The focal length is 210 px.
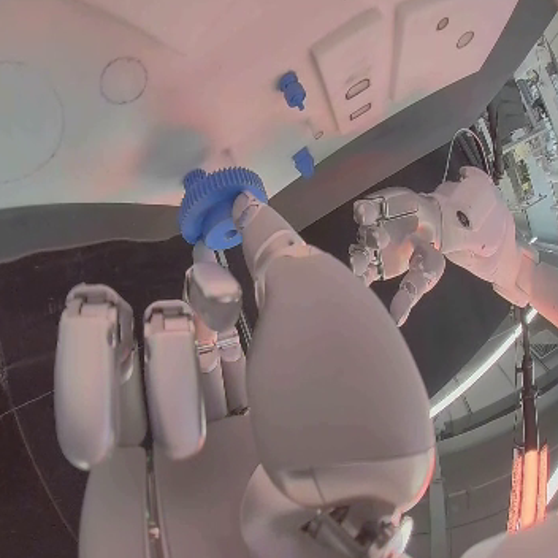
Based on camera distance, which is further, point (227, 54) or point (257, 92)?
point (257, 92)

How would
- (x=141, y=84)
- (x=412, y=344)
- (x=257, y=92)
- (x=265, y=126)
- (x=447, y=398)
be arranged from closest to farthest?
(x=141, y=84) < (x=257, y=92) < (x=265, y=126) < (x=412, y=344) < (x=447, y=398)

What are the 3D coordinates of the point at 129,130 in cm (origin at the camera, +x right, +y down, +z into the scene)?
(-8.5, -7.0, 9.4)

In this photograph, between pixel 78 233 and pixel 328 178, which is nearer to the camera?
pixel 78 233

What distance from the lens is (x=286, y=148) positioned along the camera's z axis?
20.7cm

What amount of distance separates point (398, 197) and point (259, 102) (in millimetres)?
170

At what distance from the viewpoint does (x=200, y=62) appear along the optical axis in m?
0.084

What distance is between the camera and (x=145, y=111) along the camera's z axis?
0.297ft

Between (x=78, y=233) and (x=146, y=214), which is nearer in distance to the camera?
(x=78, y=233)

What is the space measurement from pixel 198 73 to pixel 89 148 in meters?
0.072

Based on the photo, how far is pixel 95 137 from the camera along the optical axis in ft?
0.266

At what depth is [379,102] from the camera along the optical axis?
6.98 inches

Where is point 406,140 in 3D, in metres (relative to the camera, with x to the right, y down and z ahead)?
(0.239, -0.206, 0.328)

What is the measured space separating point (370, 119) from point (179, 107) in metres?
0.204

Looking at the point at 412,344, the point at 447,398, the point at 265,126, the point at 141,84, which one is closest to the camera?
the point at 141,84

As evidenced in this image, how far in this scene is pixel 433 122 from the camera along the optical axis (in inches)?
11.40

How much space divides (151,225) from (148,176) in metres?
0.079

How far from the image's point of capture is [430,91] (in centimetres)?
18.6

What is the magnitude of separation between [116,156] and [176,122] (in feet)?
0.140

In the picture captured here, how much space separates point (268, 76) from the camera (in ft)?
0.375

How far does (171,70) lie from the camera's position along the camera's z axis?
0.079 metres

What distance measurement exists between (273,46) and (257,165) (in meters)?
0.120

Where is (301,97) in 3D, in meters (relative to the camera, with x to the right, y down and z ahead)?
(0.017, -0.097, 0.124)
